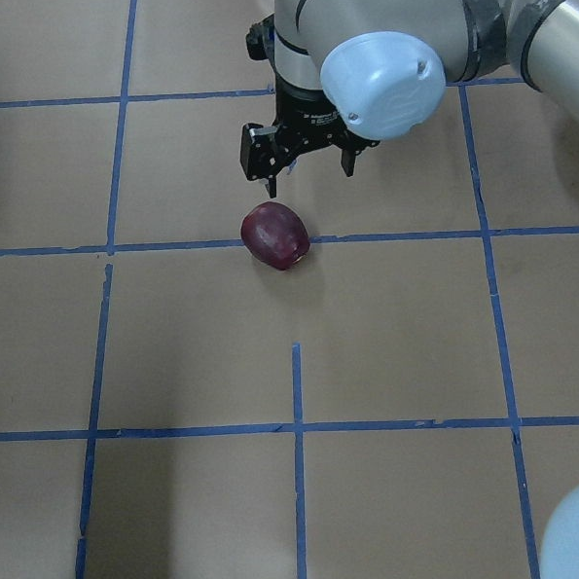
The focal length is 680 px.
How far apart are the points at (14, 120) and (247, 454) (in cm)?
58.8
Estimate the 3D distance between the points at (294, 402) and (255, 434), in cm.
5.8
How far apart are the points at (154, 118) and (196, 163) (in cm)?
10.3
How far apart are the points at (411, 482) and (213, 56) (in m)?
0.654
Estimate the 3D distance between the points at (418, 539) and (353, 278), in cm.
30.9
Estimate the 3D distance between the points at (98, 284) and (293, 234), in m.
0.261
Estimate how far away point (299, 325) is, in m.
0.836
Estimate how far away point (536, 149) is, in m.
0.918
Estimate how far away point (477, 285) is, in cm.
84.6
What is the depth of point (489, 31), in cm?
46.8
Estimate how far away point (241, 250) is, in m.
0.879
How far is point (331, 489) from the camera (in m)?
0.753
